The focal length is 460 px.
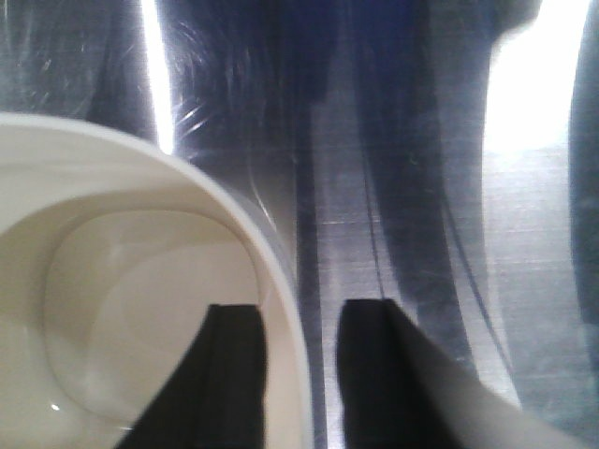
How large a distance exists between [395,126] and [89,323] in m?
0.151

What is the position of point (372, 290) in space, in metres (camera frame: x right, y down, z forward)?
(0.031, 0.034, 0.193)

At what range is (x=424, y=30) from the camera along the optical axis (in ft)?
0.632

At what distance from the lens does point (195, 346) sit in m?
0.088

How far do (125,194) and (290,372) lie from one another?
0.081m

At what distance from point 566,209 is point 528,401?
8.1cm

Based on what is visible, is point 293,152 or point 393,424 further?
point 293,152

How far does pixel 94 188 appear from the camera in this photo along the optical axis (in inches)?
5.55

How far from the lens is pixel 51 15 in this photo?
19.8cm

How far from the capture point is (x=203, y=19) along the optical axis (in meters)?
0.195

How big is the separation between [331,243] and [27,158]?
0.380 ft

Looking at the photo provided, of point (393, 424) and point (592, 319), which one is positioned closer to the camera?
point (393, 424)

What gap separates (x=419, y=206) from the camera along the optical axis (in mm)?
193

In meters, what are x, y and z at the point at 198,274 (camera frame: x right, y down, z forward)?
(-0.041, 0.027, 0.189)

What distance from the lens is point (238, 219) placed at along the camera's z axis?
0.182 metres

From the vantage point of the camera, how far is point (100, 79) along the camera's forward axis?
0.645ft

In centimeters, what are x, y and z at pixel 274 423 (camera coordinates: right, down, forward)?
(-0.7, 6.5, 14.1)

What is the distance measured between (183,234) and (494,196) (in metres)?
0.129

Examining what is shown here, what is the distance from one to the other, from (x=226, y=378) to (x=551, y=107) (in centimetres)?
17.7

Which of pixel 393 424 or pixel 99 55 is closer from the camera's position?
pixel 393 424

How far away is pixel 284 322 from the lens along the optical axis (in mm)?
164
